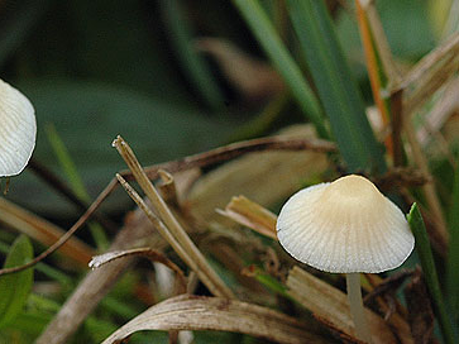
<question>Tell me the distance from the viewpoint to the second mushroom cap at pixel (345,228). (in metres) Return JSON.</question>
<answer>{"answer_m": 0.091}</answer>
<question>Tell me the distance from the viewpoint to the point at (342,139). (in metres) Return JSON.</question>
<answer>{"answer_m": 0.109}</answer>
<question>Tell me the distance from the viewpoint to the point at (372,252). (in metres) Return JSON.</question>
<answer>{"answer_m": 0.091}</answer>
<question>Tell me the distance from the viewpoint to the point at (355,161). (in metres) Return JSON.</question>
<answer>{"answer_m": 0.108}</answer>
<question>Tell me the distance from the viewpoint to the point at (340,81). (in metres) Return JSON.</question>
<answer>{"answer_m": 0.109}</answer>
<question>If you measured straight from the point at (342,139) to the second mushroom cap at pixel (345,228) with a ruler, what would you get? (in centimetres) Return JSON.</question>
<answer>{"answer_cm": 1.9}</answer>
